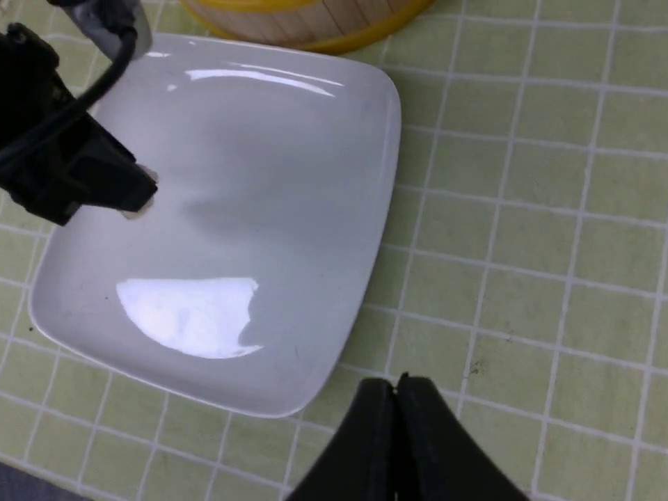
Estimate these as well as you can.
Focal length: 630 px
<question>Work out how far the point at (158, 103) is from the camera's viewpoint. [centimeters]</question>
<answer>About 47 cm from the camera.</answer>
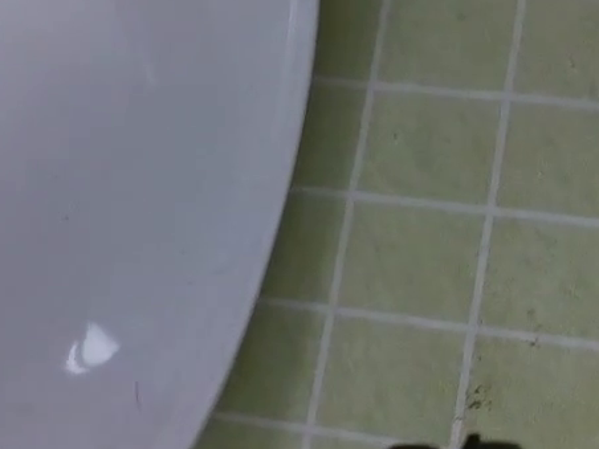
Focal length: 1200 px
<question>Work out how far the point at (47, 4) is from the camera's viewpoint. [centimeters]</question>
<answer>About 45 cm from the camera.</answer>
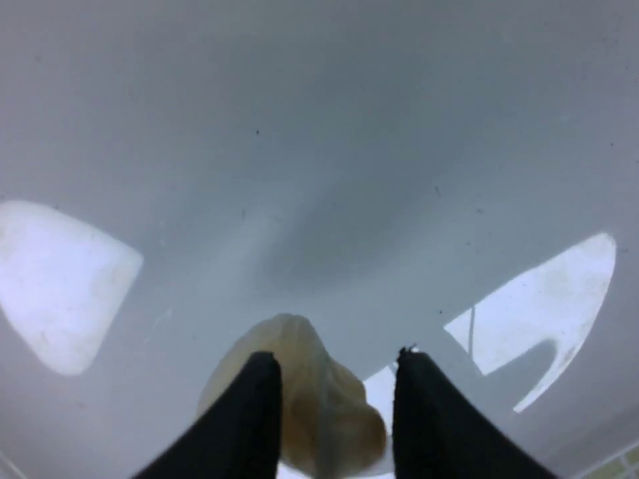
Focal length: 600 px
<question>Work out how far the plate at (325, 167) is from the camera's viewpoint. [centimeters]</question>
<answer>About 17 cm from the camera.</answer>
